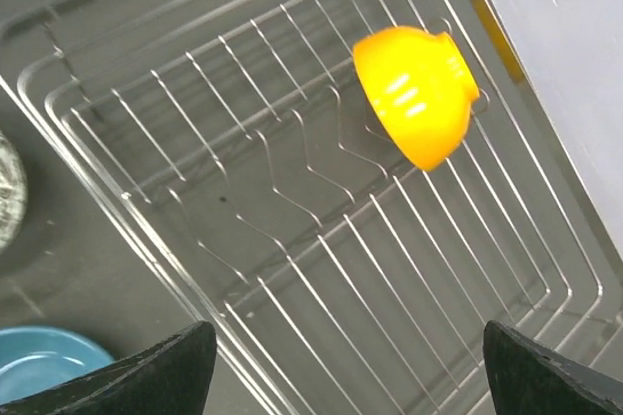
What is the remaining forward travel for the fingers to reach the blue bowl at 36,358? -> 6.8 cm
left or right for the blue bowl at 36,358 -> left
